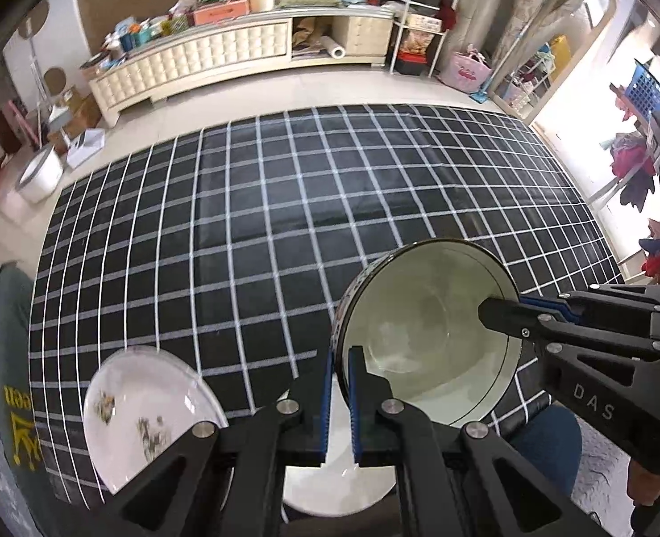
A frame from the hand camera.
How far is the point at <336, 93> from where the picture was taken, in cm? About 119.7cm
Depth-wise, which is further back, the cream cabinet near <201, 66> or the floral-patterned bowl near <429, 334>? The cream cabinet
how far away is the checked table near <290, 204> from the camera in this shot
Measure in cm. About 34.3cm
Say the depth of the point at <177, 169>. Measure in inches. About 14.3in
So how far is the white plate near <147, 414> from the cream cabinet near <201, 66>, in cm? About 157.7cm
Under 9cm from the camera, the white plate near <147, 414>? No
